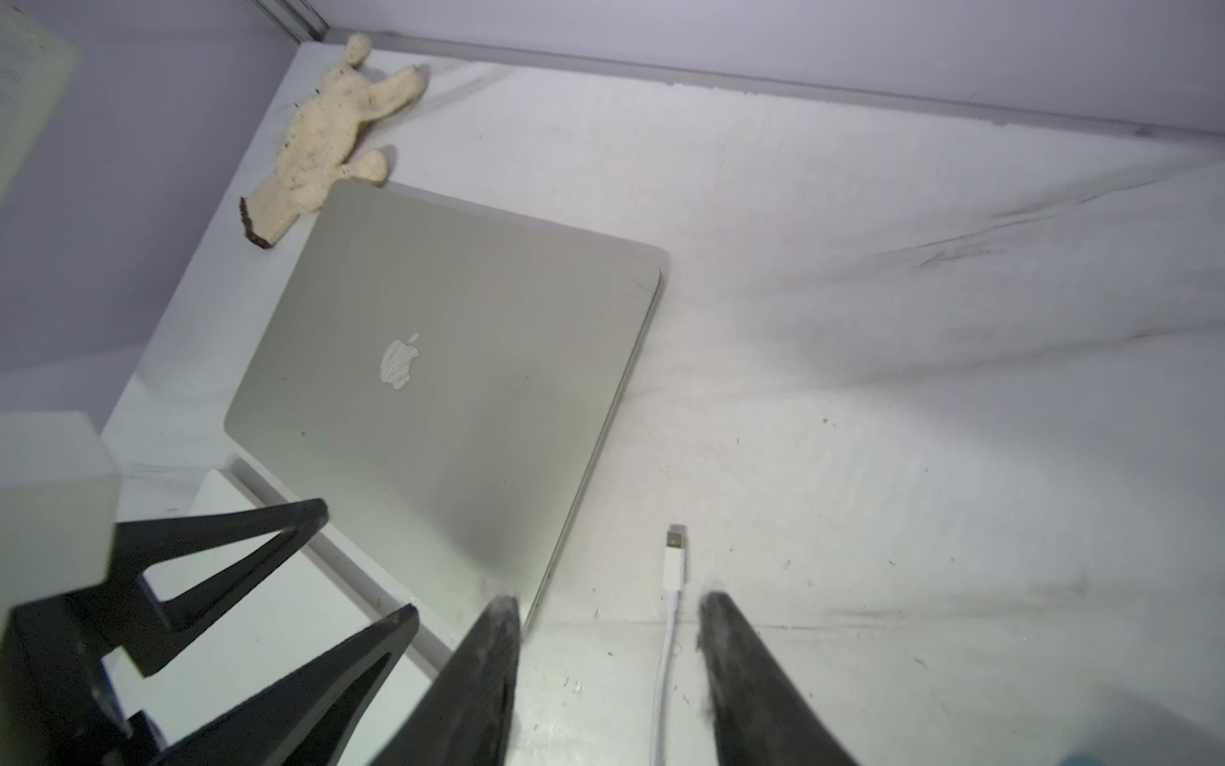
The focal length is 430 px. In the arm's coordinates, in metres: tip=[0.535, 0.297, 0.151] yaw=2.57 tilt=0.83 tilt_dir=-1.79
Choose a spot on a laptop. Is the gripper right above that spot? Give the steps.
Laptop: pixel (427, 397)
Where the gripper would land: (697, 569)
Offset right in the image ≈ -0.164 m
Offset up in the image ≈ 0.088 m
Image right, in the arm's axes = (cos(yaw), sin(yaw)) = (cos(2.57), sin(2.57)) = (-0.841, 0.541)
Image up, in the arm's axes = (-sin(yaw), cos(yaw)) = (-0.541, -0.841)
Move = offset right · image right + offset up · image up = -0.164 · (-0.841, 0.541) + 0.088 · (-0.541, -0.841) = (0.090, -0.163) m
Target = tip + move = (0.535, 0.297) + (0.090, -0.163) = (0.625, 0.134) m
Distance to move = √(0.090² + (-0.163)²) = 0.186 m
Lined up (within 0.02 m)? 0.186 ≥ 0.02, so no
